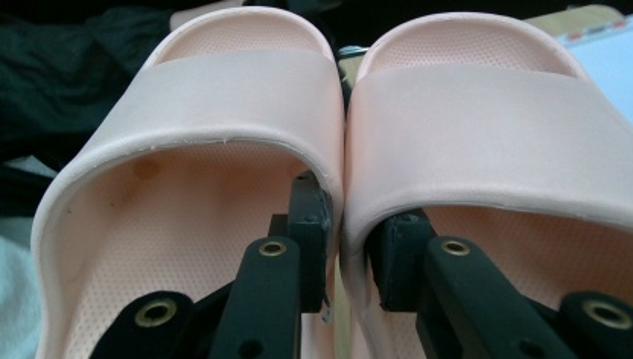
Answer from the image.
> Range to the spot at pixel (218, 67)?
4.6in.
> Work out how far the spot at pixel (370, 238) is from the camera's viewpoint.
3.5in.
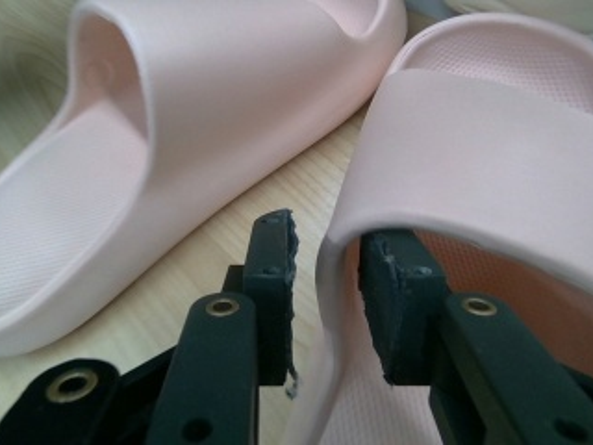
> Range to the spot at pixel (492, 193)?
3.1in.
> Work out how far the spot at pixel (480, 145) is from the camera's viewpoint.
3.5in.
